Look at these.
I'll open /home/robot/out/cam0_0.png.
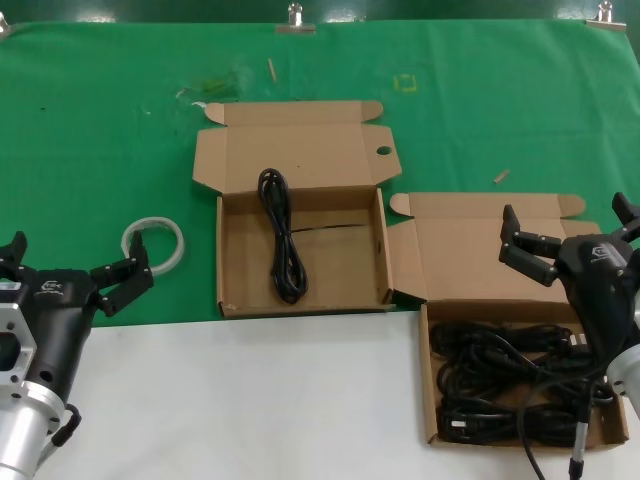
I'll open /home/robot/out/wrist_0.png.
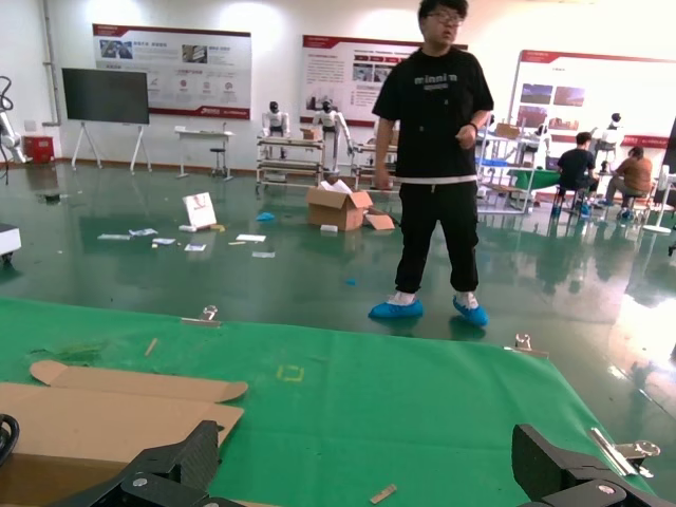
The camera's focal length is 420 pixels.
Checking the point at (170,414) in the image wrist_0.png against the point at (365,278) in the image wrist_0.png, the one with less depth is the point at (170,414) in the image wrist_0.png.
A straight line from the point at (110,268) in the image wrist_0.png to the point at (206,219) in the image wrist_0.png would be 1.2 m long.
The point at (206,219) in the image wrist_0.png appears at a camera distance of 4.0 m.
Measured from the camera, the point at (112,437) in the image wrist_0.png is 0.4 m away.
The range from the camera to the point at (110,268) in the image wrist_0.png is 2.9 m.
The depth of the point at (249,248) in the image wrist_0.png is 3.6 m.
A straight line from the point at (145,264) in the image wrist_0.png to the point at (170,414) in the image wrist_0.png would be 2.8 m long.
